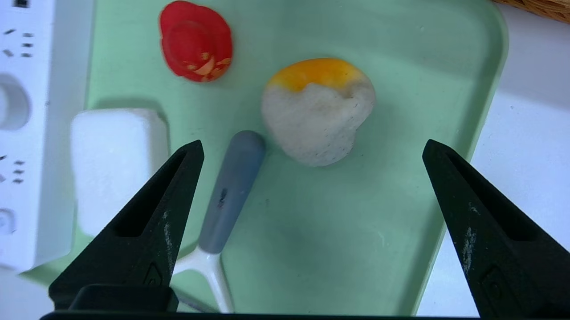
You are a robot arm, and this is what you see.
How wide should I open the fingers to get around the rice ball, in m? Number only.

0.056

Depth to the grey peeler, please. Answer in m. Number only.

0.186

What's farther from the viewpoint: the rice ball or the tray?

tray

